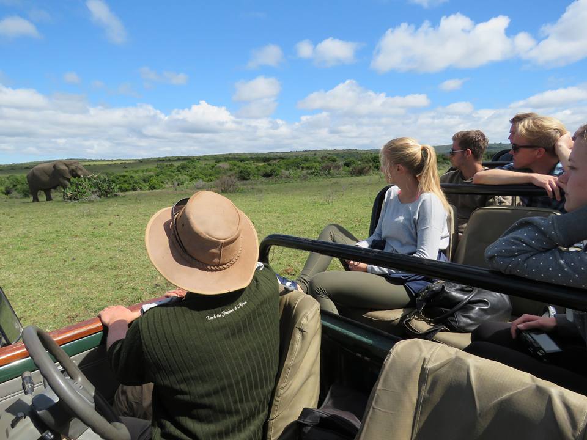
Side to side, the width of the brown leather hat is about 30 cm.
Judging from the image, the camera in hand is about 11 cm long.
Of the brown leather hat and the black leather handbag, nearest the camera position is the brown leather hat.
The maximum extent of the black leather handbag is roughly 36 cm.
